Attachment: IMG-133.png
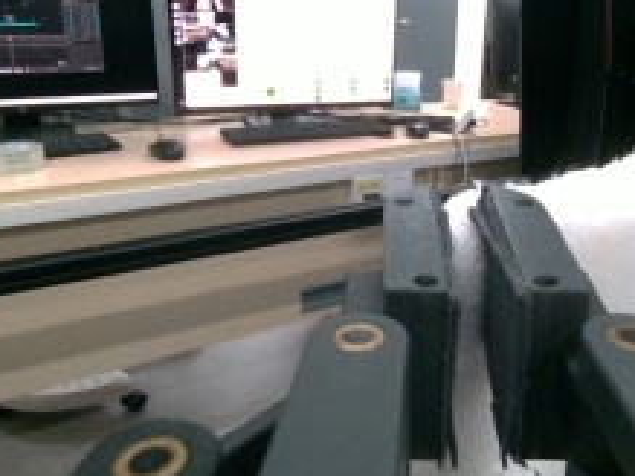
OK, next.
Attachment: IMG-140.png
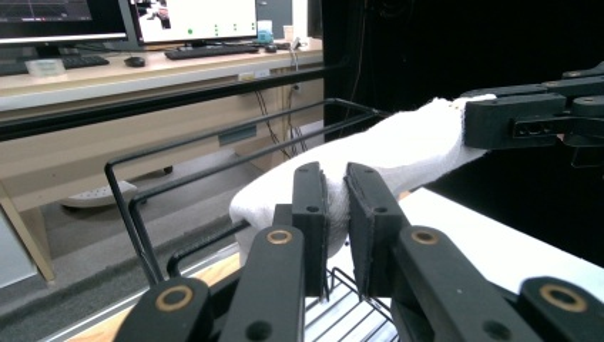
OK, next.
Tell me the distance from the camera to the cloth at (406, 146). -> 12 cm
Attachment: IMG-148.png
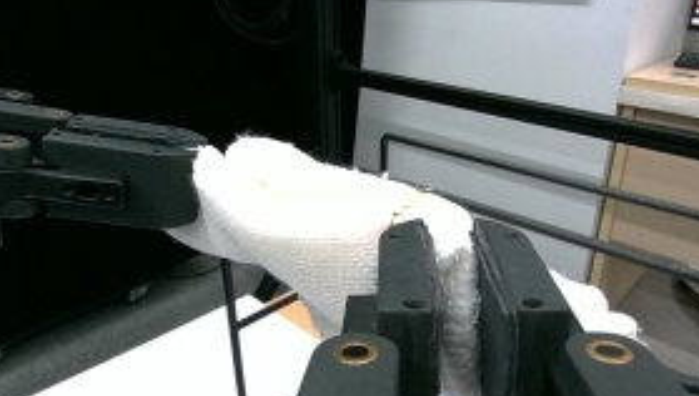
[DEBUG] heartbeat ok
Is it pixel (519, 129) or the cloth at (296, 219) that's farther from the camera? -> pixel (519, 129)
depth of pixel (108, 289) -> 158 cm
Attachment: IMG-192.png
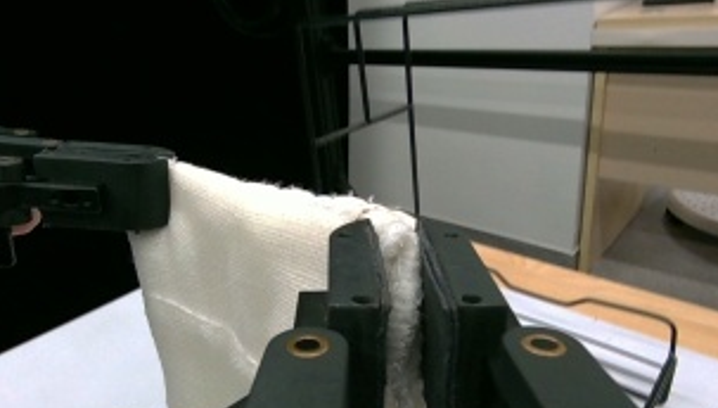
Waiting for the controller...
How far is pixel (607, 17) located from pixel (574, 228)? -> 57 cm
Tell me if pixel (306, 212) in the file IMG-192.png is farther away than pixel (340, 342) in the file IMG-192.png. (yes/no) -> yes
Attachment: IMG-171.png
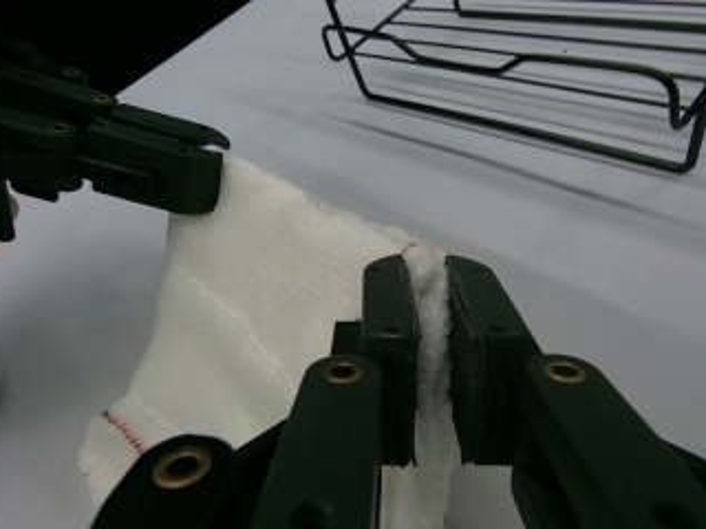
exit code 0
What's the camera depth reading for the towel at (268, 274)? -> 15 cm
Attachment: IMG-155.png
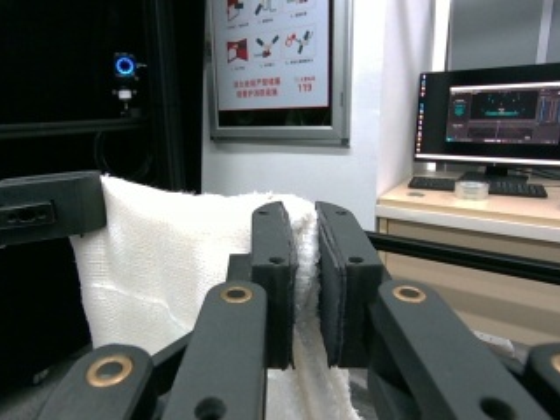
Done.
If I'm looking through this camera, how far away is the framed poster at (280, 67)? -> 137 cm
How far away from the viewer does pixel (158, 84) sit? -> 132 cm
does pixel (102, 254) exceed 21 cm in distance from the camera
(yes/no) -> no
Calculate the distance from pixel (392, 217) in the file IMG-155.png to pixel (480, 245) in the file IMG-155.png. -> 27 cm
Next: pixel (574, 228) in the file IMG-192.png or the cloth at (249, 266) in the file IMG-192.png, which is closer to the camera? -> the cloth at (249, 266) in the file IMG-192.png
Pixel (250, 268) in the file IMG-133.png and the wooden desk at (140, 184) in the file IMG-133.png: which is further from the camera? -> pixel (250, 268) in the file IMG-133.png
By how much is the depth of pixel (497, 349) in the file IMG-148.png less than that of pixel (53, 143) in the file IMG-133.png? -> 132 cm
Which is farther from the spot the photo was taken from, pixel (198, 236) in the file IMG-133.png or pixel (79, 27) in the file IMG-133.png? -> pixel (79, 27) in the file IMG-133.png
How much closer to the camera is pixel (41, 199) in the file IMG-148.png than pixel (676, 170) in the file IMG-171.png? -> 4 cm
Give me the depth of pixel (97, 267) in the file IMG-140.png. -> 125 cm
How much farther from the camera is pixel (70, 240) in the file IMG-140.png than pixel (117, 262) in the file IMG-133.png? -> 44 cm
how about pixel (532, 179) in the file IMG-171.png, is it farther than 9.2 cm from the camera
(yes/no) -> yes
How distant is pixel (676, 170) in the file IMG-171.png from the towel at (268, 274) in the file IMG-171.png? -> 18 cm
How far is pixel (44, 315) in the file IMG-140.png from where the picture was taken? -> 106 cm
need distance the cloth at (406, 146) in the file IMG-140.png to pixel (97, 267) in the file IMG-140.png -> 148 cm
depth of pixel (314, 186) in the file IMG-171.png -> 28 cm
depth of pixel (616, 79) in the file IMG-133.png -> 128 cm
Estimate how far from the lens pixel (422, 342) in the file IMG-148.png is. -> 7 cm
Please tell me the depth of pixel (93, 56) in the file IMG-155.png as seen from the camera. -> 126 cm
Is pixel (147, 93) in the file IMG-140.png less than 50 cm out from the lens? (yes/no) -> no
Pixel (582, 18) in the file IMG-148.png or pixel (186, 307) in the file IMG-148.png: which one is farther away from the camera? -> pixel (186, 307) in the file IMG-148.png
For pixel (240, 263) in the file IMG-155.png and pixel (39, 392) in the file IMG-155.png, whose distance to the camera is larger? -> pixel (39, 392) in the file IMG-155.png
